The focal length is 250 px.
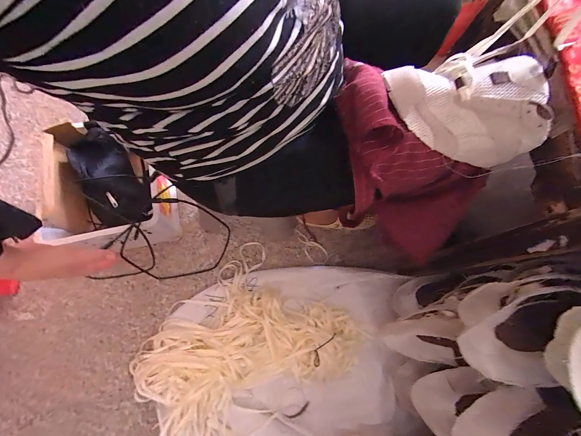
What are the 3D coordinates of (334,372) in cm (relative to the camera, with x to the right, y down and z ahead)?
(10.0, 35.1, 55.9)

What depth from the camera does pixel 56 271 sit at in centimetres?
39.6

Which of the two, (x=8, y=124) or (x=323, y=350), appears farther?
(x=8, y=124)

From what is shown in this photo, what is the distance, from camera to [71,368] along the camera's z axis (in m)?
0.561

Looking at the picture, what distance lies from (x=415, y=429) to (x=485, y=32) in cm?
75.8

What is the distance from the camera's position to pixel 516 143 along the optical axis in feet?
0.929

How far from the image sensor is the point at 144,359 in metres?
0.563

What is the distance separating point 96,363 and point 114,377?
5.3 cm

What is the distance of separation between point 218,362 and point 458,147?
1.916 ft

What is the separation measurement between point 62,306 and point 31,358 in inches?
4.73

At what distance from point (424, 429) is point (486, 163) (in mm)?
560

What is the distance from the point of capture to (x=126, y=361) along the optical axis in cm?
56.9

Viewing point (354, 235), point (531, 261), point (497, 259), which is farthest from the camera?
point (354, 235)

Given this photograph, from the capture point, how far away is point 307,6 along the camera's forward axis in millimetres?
211

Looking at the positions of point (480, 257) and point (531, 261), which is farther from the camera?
point (480, 257)

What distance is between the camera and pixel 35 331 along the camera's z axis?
1.924 feet

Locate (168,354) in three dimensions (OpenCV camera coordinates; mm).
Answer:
(-271, 303, 546)

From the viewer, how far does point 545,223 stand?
13.58 inches

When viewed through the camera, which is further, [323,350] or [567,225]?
[323,350]

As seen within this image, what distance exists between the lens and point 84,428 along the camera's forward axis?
527 mm

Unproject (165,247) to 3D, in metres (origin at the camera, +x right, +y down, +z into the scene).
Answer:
(-0.338, 0.078, 0.663)

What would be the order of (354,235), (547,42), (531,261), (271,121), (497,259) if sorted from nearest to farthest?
1. (271,121)
2. (547,42)
3. (531,261)
4. (497,259)
5. (354,235)

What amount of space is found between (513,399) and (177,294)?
675 mm
